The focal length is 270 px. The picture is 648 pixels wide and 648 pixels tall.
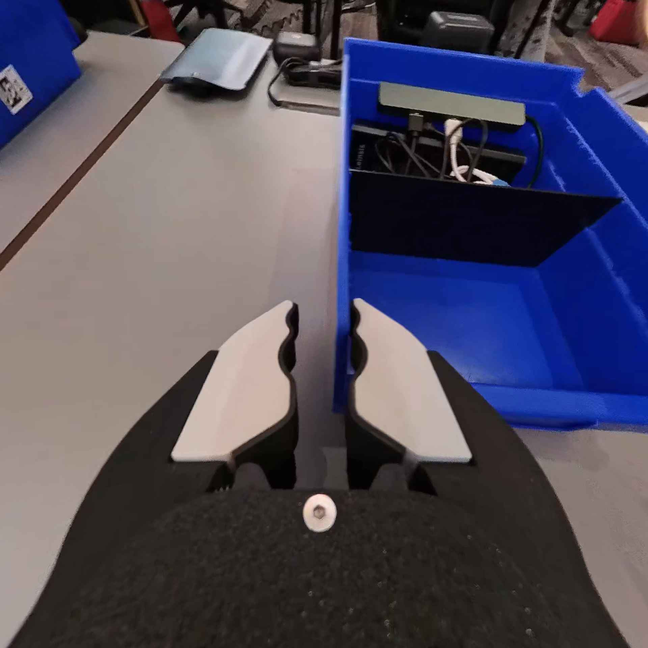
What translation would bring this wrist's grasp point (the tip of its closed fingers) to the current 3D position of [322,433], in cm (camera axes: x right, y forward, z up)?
(0.0, 3.3, -8.1)

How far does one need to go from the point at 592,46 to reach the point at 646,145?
4.347 meters

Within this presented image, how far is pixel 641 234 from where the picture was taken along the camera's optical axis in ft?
0.574

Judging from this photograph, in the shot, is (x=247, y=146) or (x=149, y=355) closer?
(x=149, y=355)

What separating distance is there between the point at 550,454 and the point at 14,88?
62.1 centimetres

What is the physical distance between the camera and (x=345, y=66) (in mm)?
203

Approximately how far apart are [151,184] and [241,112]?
0.169m

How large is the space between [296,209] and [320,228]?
0.117ft

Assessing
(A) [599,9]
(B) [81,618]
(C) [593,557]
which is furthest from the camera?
(A) [599,9]

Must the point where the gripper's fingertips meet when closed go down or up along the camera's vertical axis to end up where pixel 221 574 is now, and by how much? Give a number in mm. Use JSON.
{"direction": "down", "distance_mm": 49}

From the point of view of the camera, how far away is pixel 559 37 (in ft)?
8.980

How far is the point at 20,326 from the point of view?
0.639 ft

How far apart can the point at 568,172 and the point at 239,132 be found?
34.4 cm

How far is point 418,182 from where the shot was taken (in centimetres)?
18.5

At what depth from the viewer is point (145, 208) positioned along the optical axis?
0.259 m

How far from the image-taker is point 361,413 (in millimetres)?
72

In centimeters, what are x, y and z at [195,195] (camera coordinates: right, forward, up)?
(-12.9, 27.3, 12.9)

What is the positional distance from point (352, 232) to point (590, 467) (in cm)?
23.4

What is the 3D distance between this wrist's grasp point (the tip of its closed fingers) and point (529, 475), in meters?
0.105

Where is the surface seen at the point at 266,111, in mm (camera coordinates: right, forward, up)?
(-76, 360, 281)

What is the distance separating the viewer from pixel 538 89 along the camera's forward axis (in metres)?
0.247

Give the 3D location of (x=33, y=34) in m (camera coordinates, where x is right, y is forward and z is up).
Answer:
(-0.339, 0.317, 0.338)

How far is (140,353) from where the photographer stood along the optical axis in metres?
0.192

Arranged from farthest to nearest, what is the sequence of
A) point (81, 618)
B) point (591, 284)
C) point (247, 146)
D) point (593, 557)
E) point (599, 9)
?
1. point (599, 9)
2. point (247, 146)
3. point (591, 284)
4. point (593, 557)
5. point (81, 618)

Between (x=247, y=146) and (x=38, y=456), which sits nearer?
(x=38, y=456)

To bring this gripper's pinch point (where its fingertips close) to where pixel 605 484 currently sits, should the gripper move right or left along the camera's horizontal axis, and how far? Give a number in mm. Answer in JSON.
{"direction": "right", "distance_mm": 182}

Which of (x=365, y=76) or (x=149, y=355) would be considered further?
(x=365, y=76)
